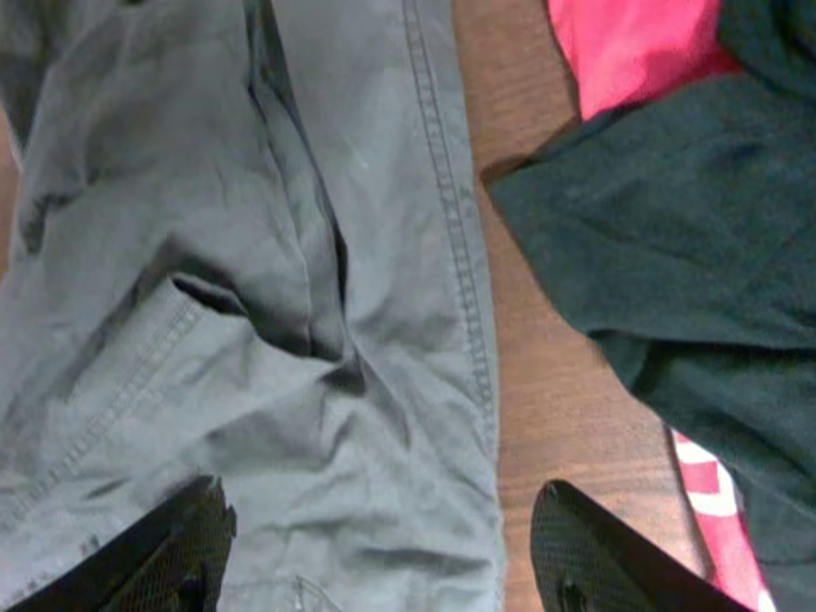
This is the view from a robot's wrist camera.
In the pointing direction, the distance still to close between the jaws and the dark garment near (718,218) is 5.4 in.
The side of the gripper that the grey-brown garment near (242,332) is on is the left.
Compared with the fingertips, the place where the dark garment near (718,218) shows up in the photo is higher.
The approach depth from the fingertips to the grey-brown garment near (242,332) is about 6.2 in.
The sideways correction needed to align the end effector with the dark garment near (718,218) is 5.1 in to the right.
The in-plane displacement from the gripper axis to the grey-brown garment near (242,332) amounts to 2.6 in to the left and 1.9 in down.
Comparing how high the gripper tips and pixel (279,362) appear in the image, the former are lower.
